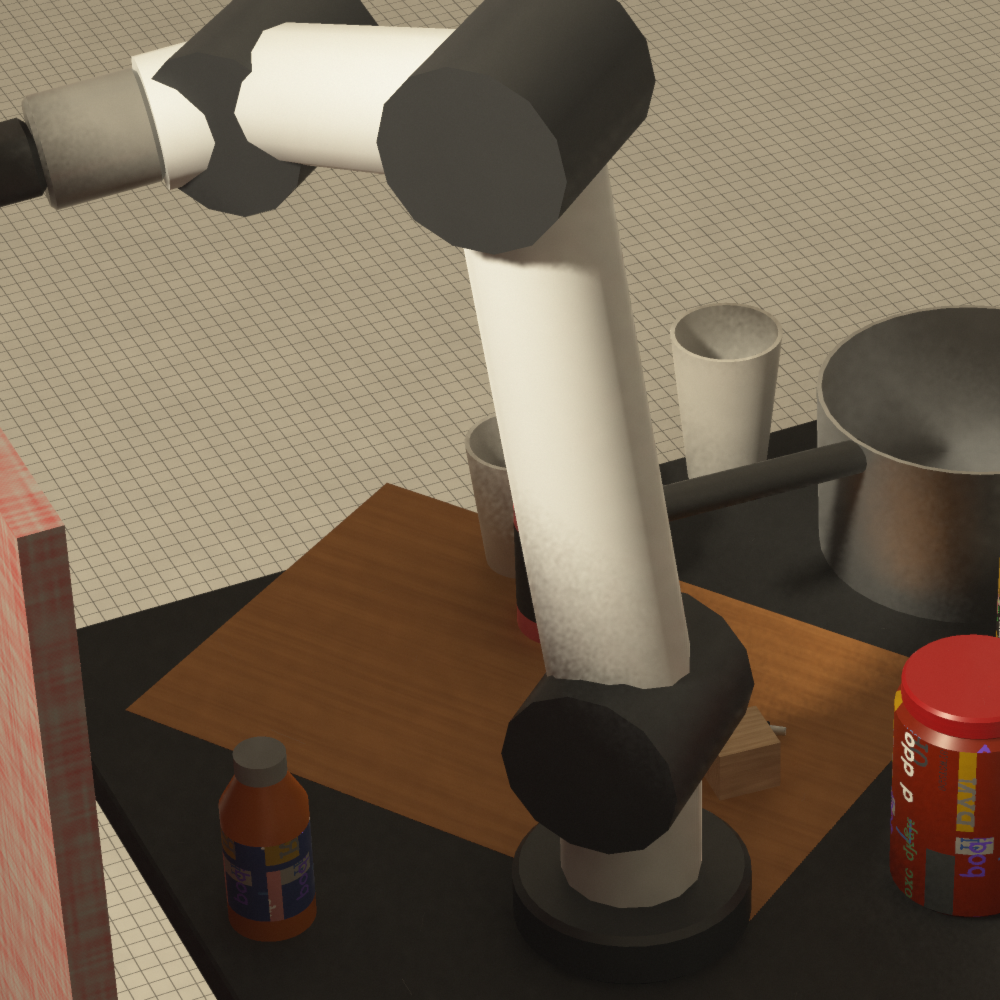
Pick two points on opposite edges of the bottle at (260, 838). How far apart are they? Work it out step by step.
Actual size ≈ 5.0 cm
Opposite edges: (222, 842), (310, 835)
Apparent size = √((310 − 222)² + (842 − 835)²) = 88 px
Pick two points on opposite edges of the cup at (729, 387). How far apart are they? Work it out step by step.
Actual size ≈ 6.5 cm
Opposite edges: (678, 394), (776, 381)
Apparent size = √((776 − 678)² + (394 − 381)²) = 99 px
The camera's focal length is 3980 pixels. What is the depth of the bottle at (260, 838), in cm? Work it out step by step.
Distance = focal length × actual size / apparent size = 3980 × 5.0 / 88 = 226.1 cm
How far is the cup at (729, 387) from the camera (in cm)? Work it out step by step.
Distance = focal length × actual size / apparent size = 3980 × 6.5 / 99 = 261.3 cm
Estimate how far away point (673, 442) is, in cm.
440.7
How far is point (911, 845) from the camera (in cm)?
226.2
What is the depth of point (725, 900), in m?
2.24
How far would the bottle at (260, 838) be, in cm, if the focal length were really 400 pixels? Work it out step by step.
Distance = focal length × actual size / apparent size = 400 × 5.0 / 88 = 22.7 cm
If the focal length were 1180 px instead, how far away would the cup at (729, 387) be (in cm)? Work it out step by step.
Distance = focal length × actual size / apparent size = 1180 × 6.5 / 99 = 77.5 cm
